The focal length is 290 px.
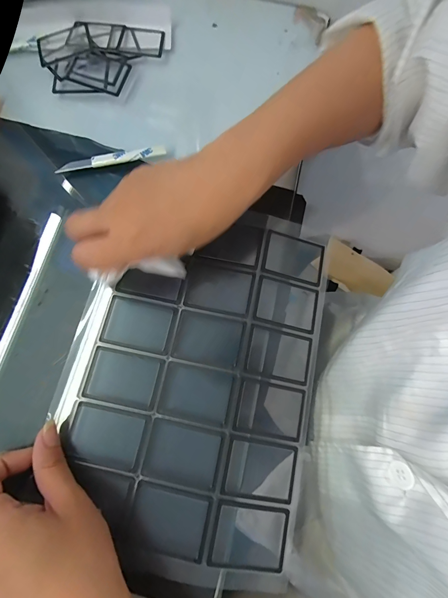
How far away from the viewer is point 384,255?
81.4 cm

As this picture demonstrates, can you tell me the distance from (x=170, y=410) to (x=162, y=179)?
18.4cm

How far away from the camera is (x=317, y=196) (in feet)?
2.311

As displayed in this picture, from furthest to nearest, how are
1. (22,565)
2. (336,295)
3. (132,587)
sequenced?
(336,295) > (132,587) > (22,565)

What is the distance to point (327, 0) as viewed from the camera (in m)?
0.372

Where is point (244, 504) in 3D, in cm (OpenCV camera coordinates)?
(1.6, 16.2, 22.5)

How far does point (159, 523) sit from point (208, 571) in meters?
0.048

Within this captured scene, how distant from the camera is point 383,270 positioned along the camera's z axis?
2.716 ft

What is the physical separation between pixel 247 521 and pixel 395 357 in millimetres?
336

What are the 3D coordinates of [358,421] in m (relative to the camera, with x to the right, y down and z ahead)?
(0.121, 0.110, 0.256)

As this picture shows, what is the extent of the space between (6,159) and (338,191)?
2.060 feet

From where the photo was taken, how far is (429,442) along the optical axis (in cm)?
18.1

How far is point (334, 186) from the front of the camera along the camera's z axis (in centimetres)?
66.1

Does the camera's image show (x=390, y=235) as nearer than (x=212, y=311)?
No

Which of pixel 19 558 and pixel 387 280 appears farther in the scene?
pixel 387 280

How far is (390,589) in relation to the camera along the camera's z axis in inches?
7.85

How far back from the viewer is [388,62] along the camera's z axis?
0.714 ft

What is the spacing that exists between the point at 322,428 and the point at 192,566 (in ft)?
0.515

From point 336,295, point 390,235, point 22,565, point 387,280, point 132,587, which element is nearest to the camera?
point 22,565

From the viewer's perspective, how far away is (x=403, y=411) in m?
0.203

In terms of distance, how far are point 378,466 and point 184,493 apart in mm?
146

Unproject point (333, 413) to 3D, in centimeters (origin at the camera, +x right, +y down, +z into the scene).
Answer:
(10.6, 11.1, 27.7)
